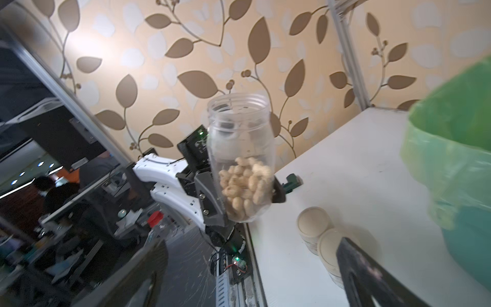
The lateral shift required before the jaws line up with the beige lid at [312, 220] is 15 cm right.
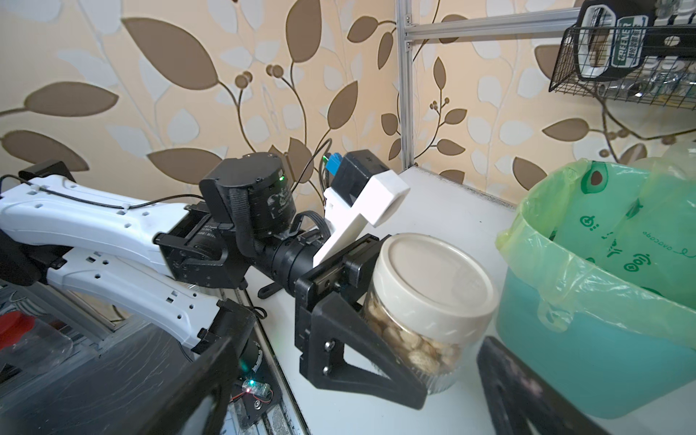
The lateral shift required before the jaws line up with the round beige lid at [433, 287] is 5 cm right.
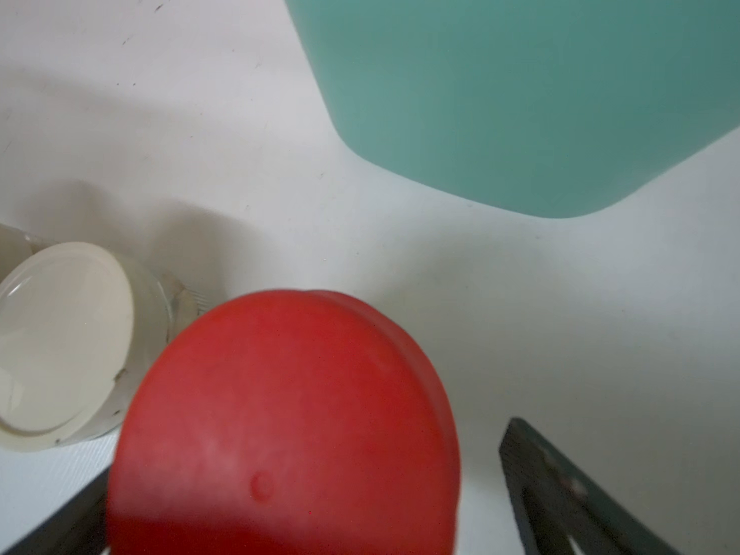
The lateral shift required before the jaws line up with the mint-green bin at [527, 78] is 6 cm right.
